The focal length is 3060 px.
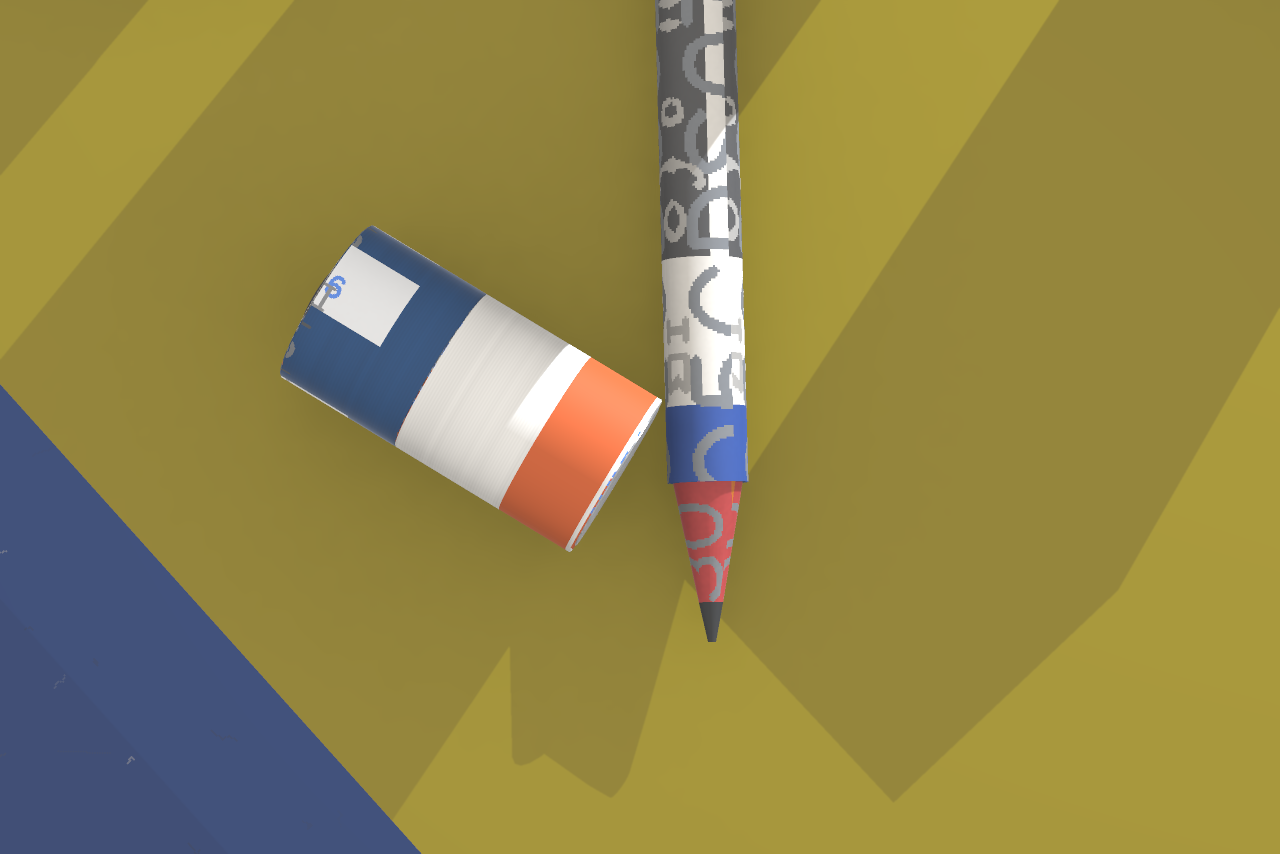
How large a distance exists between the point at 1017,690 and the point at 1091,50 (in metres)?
0.097

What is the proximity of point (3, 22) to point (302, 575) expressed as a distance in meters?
0.095

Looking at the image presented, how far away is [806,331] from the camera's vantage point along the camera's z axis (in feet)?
1.513

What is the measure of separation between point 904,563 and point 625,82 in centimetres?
8.4

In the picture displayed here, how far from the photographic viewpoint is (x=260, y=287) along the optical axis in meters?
0.461

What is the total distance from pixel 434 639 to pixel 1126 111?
5.17 inches

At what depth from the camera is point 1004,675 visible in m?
0.458

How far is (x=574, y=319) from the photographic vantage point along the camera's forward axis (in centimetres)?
46.1

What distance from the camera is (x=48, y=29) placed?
1.521 feet

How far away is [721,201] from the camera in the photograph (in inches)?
17.76

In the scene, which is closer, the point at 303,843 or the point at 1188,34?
the point at 1188,34

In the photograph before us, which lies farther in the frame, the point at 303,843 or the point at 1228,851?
the point at 303,843

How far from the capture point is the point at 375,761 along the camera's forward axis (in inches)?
18.00

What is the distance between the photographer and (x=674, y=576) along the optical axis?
0.459 metres

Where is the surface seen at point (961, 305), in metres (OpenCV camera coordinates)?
(0.048, -0.018, 0.462)

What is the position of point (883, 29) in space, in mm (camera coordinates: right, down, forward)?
(37, -60, 464)
